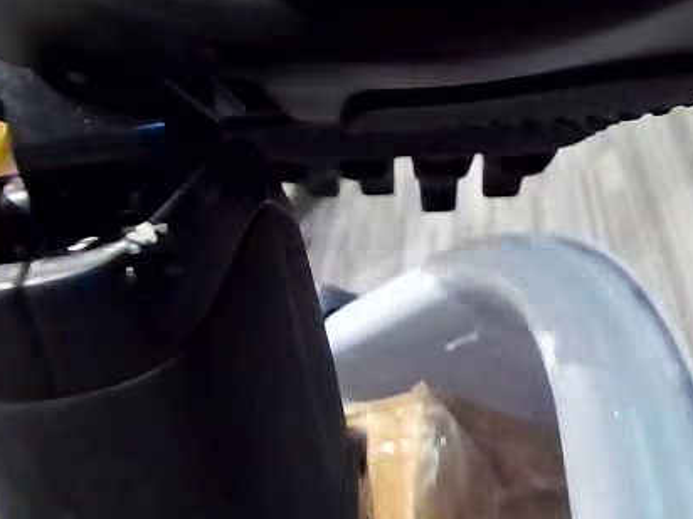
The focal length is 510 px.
Measured in 3D, the distance from the point at (685, 466) to the point at (493, 385) is 7.8 centimeters.
The image puts the point at (685, 466) at a depth of 9.0 centimeters.
The point at (498, 432) has a depth from the camera of 16.3 centimeters.
The distance between the lens and the point at (559, 145) is 7.5 centimeters.
